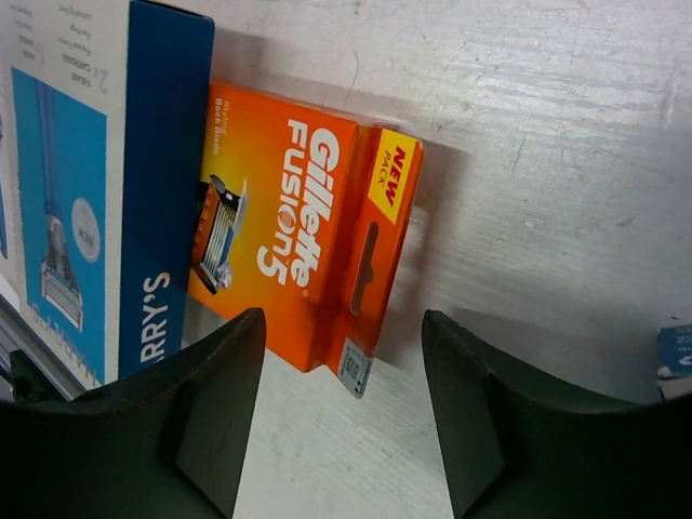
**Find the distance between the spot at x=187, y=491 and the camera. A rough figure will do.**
8 cm

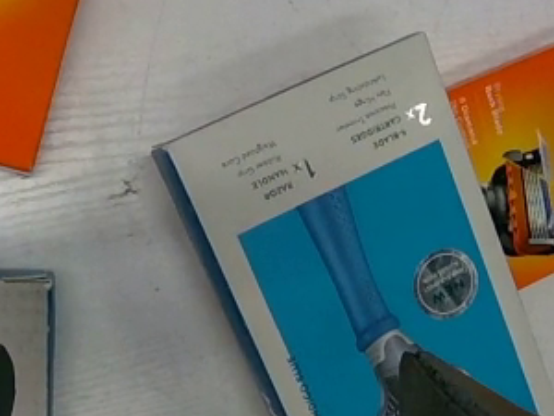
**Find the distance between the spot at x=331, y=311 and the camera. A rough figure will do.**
28 cm

